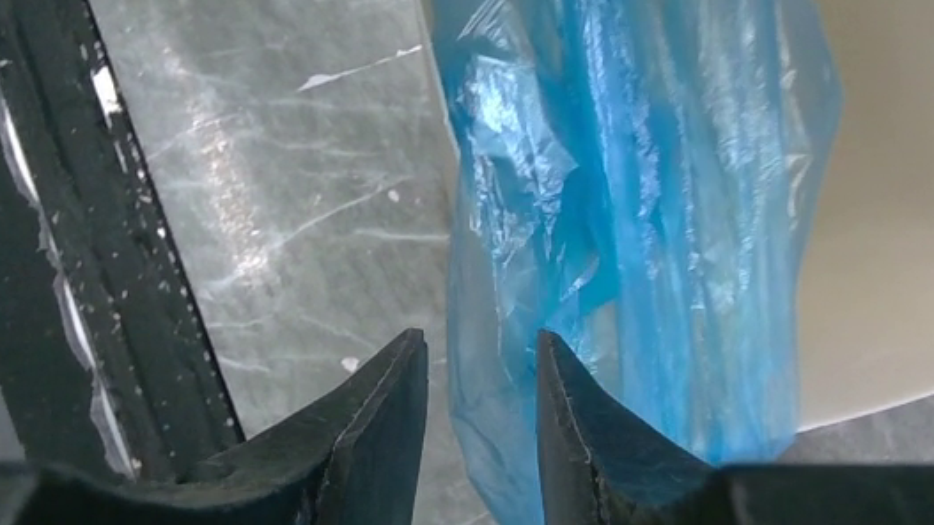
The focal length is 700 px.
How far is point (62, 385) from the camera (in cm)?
40.5
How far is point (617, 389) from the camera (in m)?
0.167
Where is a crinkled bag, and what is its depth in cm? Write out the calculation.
Pixel: (642, 89)
Endpoints: (456, 209), (815, 191)
Apparent span = √((815 − 456)² + (209 − 191)²) = 359 px
Physical span ≈ 9.4 cm
Depth = focal length × physical span / apparent span = 700 × 9.4 / 359 = 18.3 cm
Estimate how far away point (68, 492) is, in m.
0.037
